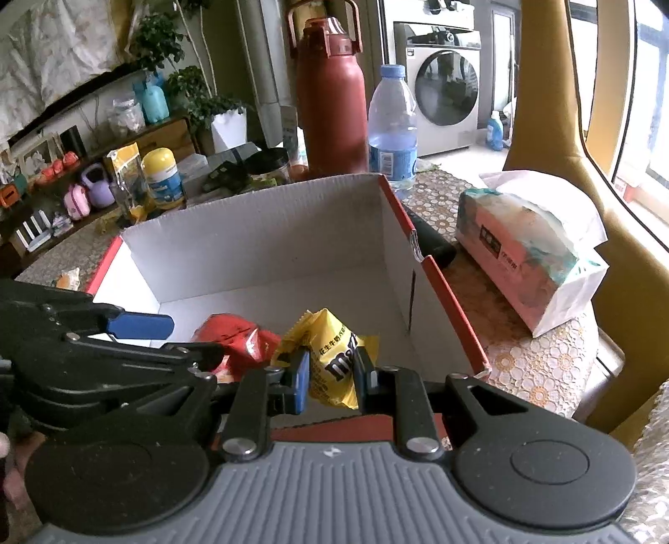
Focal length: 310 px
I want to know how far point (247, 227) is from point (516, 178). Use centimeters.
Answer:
26.8 centimeters
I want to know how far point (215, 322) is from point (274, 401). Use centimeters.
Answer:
15.5 centimeters
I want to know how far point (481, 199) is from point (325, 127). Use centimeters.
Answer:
23.9 centimeters
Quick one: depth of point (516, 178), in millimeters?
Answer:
256 millimeters
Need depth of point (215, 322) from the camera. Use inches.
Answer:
8.9 inches
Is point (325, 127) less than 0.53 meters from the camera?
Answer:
yes
